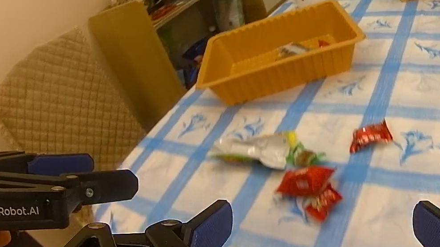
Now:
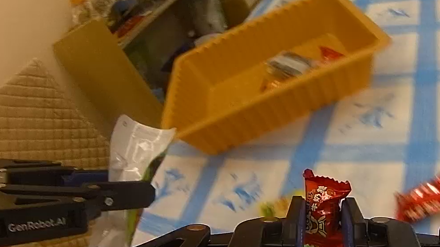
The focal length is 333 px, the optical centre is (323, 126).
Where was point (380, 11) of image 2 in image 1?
[370, 22]
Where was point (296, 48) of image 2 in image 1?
[302, 41]
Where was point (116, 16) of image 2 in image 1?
[150, 2]
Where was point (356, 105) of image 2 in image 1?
[338, 81]
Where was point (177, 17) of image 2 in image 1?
[201, 13]
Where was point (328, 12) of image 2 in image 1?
[329, 18]
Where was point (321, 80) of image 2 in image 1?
[314, 58]
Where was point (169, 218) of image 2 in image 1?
[192, 145]
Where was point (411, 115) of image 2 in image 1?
[374, 89]
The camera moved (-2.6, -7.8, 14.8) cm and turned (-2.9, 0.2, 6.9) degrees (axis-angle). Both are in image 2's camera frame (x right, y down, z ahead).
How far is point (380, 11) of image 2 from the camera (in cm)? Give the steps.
In image 1: (370, 22)
Lens distortion: too large to triangulate
Estimated depth ~ 51.7 cm
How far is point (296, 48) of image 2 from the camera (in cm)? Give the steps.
In image 1: (302, 41)
Lens distortion: small
With the camera's turn undone = (302, 41) rotated by (2.9, -0.2, -6.9) degrees = (289, 26)
Shift in y = 26 - 48 = -22 px
Pixels from centre = 26 - 126 = -100 px
Depth = (focal length * move down - pixels from centre * move ahead) / shift = (333 * (-7.8) - (-100) * 14.8) / (-22) = (-2597.4 - (-1480)) / (-22) = -1117.4 / (-22) = 50.8 cm
